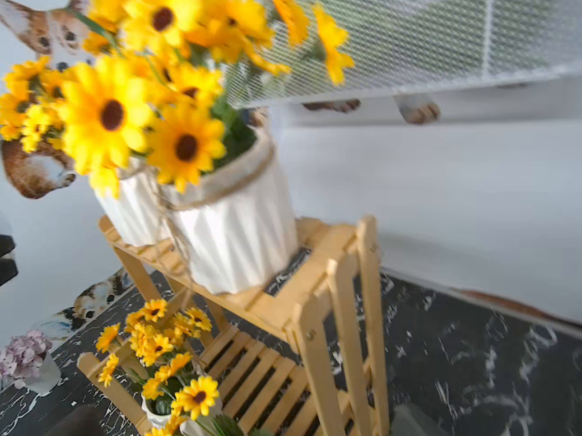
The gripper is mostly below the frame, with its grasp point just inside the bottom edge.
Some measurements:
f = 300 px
> What's the left-right, up-down, front-back correction to get the jaws on the sunflower pot located at (233,215)?
Options: 0.9 centimetres left; 2.2 centimetres up; 11.1 centimetres forward | 0.9 centimetres left; 2.2 centimetres down; 11.1 centimetres forward
0.9 centimetres left; 2.2 centimetres up; 11.1 centimetres forward
